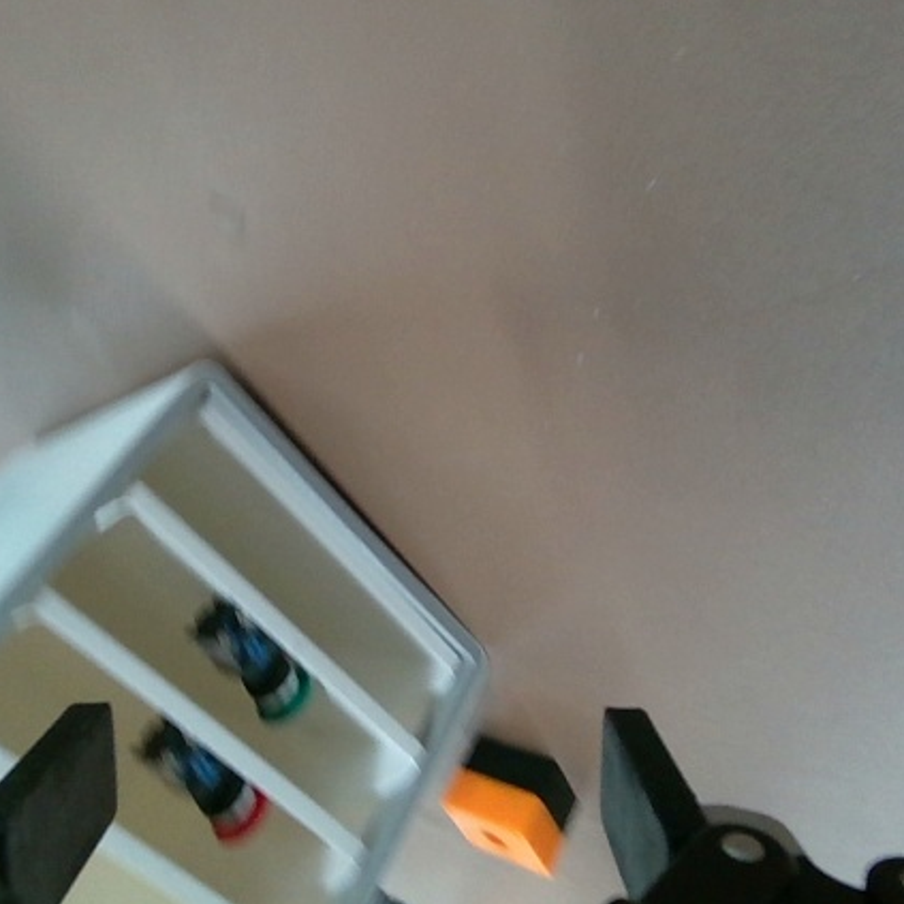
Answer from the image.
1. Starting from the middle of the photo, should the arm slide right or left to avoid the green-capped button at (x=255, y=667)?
right
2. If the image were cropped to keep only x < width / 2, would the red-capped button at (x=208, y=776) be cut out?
no
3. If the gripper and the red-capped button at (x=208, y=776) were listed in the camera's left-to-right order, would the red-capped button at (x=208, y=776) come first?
yes
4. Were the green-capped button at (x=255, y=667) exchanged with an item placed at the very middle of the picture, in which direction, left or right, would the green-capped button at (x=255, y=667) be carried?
right
